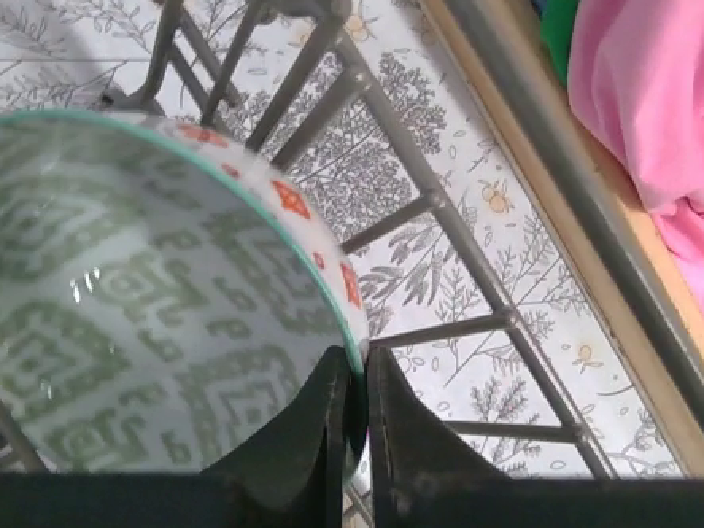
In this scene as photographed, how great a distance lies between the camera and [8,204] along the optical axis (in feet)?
0.510

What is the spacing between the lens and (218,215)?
155 mm

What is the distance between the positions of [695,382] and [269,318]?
10.5 centimetres

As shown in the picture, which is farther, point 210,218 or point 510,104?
point 210,218

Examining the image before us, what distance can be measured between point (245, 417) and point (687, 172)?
0.235m

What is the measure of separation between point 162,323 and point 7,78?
145 millimetres

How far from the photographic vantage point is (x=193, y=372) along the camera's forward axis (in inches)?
6.89

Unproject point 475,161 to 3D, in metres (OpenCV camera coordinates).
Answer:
(0.068, -0.056, 0.338)

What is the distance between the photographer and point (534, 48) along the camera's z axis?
29.8 centimetres

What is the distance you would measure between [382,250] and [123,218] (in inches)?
6.27

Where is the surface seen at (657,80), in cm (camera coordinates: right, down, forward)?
(12.8, -7.7, 25.5)

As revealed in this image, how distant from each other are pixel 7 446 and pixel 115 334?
78mm

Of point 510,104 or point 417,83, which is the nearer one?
point 510,104

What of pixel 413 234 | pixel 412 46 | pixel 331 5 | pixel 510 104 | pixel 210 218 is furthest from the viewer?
pixel 412 46

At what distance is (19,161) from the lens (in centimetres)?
14.7

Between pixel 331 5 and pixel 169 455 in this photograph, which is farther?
pixel 169 455

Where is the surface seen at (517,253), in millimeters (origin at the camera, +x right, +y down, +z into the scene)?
(91, -6, 337)

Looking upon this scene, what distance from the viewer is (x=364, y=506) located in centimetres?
26.8

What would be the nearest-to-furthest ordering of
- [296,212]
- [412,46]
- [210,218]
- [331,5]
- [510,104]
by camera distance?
[510,104], [331,5], [296,212], [210,218], [412,46]

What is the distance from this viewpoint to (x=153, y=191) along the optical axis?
0.508 feet

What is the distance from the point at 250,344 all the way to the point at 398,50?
8.60 inches

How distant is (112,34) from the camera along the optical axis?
0.270 metres

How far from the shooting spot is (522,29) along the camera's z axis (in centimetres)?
29.9
